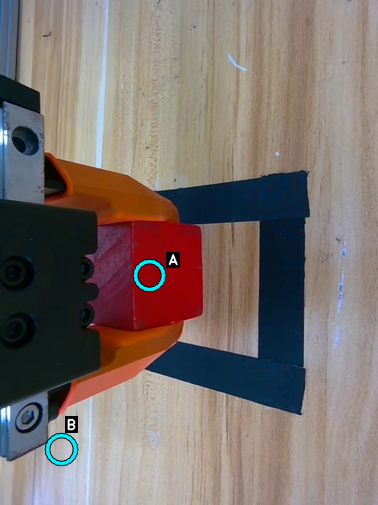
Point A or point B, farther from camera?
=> point B
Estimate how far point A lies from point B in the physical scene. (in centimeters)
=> ~18.0 cm
